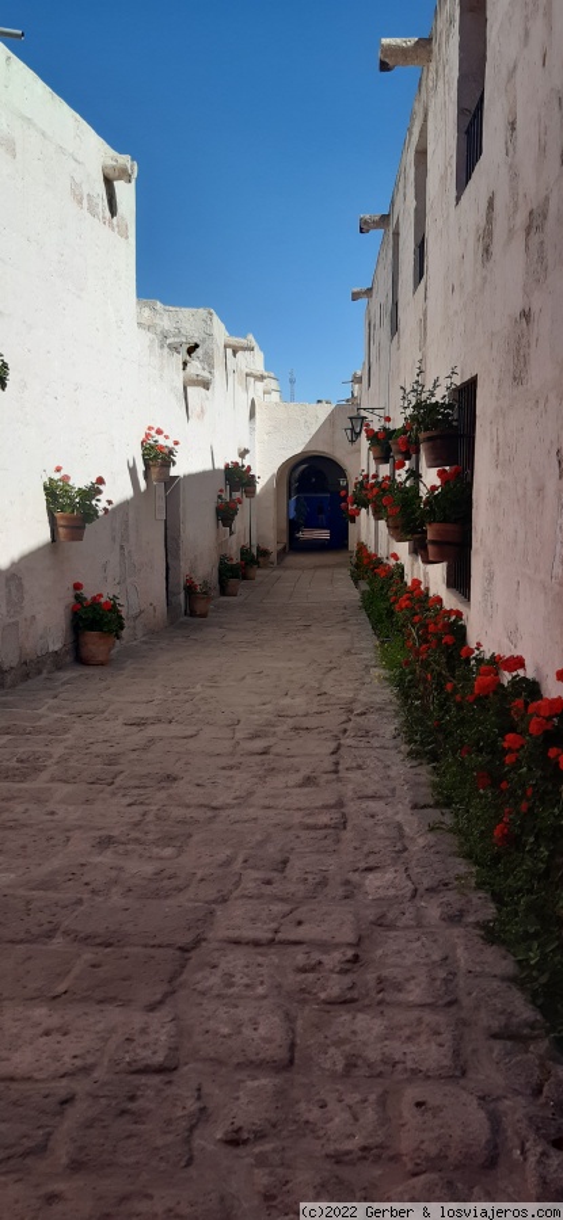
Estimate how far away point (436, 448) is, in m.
5.723
